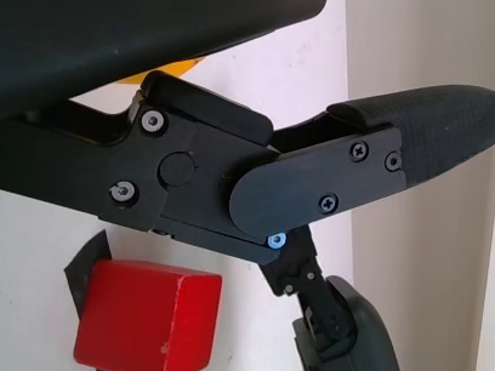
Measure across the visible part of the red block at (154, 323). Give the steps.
Physical size ≈ 6.3 cm
Endpoints: (82, 310), (214, 334)
Size in the image = √((214 - 82)² + (334 - 310)²) = 134 px
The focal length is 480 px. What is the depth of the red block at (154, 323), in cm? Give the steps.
Distance = focal length × physical size / size in the image = 480 × 6.3 / 134 = 22.6 cm
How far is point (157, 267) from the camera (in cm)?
22.2
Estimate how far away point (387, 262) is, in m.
0.605
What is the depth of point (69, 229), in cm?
20.3
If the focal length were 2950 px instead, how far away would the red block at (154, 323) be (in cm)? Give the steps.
Distance = focal length × physical size / size in the image = 2950 × 6.3 / 134 = 138.7 cm
